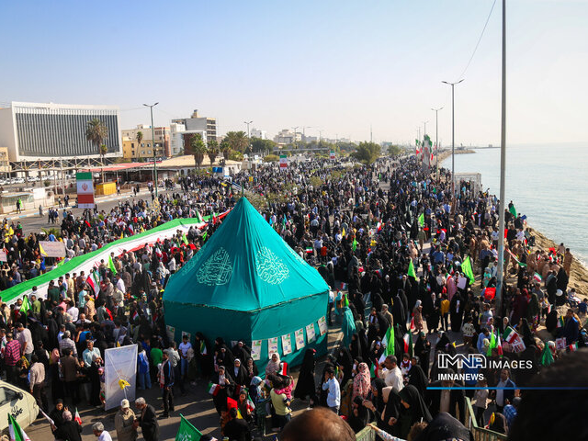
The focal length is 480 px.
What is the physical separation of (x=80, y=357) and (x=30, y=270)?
867cm

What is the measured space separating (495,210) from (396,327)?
1903 cm

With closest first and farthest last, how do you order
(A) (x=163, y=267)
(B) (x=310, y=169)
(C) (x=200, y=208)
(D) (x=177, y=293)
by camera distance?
(D) (x=177, y=293)
(A) (x=163, y=267)
(C) (x=200, y=208)
(B) (x=310, y=169)

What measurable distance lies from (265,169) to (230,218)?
52.1 m

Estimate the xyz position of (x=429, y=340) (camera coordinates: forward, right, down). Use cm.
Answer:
(1240, 348, 308)

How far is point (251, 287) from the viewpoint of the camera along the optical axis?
1102 centimetres

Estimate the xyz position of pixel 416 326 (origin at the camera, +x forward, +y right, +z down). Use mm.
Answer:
(12276, 3118, 2698)

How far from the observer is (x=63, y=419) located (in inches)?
283

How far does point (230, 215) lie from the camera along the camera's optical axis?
12.5 m

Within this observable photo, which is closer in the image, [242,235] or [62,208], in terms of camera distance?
[242,235]

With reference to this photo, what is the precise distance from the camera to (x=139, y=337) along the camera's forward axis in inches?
443

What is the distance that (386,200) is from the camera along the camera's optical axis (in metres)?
31.4

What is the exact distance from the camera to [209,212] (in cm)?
2966

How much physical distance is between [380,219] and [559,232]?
2613cm

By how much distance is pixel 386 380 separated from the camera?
7.21 meters

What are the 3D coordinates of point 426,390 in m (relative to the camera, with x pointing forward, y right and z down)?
(7.40, 2.03, 2.61)

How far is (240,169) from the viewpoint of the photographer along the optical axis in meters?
67.9

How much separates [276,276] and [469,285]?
18.4ft

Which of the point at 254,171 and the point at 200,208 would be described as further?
the point at 254,171

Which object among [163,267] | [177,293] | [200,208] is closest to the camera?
[177,293]

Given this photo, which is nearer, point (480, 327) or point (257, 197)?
point (480, 327)

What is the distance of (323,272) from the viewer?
16.1m

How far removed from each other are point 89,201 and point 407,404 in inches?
803
